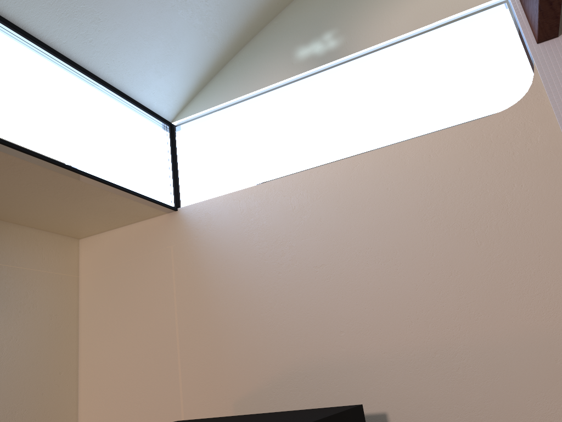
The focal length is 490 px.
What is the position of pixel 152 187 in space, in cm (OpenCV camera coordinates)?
(-75, -25, 284)

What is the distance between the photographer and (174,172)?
301 cm

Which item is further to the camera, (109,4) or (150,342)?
(150,342)

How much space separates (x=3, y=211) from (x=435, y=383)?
7.70ft

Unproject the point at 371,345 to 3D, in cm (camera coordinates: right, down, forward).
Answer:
(41, 53, 222)

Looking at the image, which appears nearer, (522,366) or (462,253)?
(522,366)

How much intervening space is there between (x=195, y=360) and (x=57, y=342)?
2.95 ft

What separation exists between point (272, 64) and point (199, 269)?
4.24 feet

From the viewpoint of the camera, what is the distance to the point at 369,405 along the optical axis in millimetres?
2172

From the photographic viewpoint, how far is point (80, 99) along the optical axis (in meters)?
2.51

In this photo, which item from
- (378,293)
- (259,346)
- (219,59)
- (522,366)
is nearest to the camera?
(522,366)

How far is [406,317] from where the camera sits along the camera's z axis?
2177mm

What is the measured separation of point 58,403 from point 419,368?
79.8 inches

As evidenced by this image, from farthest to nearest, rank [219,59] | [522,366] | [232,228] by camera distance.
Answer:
[219,59] → [232,228] → [522,366]

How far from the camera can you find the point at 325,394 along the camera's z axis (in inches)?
89.3

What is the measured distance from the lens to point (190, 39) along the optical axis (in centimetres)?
280

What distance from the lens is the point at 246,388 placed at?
2.45m

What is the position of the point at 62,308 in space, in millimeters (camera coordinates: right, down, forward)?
(-1329, 475, 2962)

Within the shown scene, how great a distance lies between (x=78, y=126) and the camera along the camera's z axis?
2434 millimetres

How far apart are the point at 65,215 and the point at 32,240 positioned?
12.1 inches

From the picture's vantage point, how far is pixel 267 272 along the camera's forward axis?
8.34 ft

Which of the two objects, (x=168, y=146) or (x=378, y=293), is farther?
(x=168, y=146)

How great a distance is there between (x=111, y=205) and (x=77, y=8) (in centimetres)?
100
